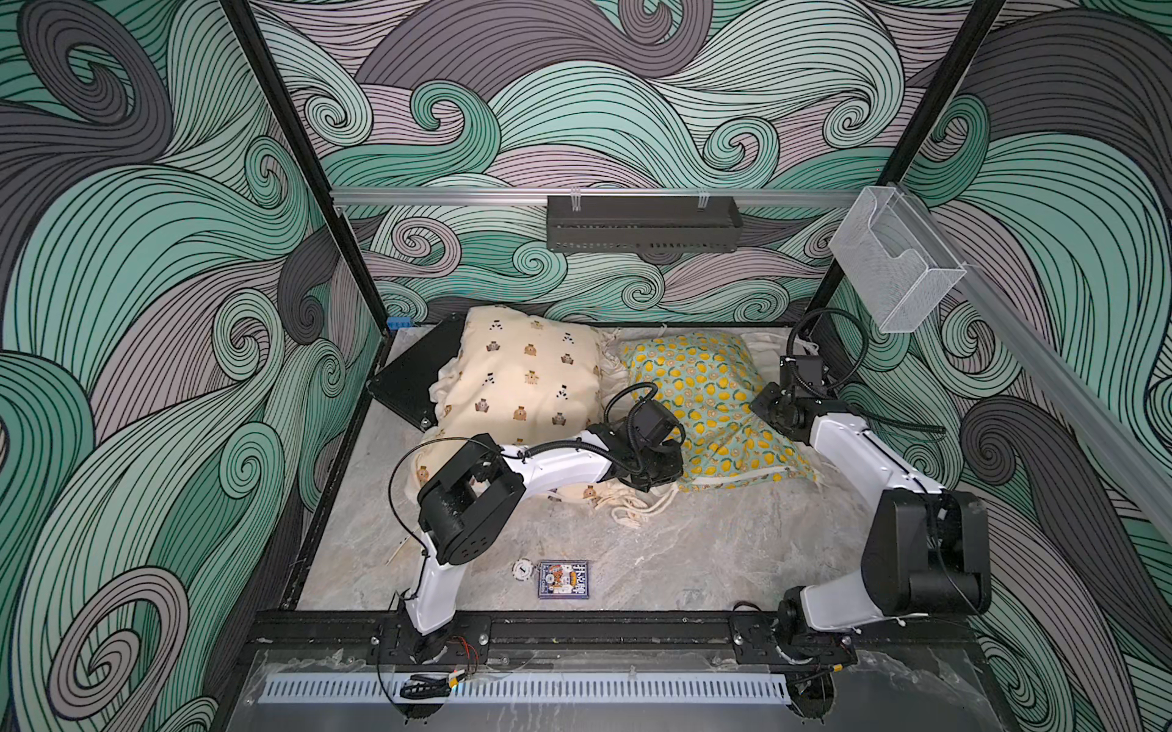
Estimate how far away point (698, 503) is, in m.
0.912
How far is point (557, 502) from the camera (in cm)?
90.2
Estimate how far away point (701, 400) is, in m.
0.972
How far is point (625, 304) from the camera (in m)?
1.242
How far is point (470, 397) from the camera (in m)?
0.903
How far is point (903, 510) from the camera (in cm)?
44.2
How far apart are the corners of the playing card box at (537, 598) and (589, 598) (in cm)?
9.2
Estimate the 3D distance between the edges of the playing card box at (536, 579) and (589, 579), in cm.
9.5
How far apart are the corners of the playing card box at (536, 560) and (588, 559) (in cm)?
9.5
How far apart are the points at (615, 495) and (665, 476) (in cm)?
15.9
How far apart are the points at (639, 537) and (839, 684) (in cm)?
37.9
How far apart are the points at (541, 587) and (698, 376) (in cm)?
53.4
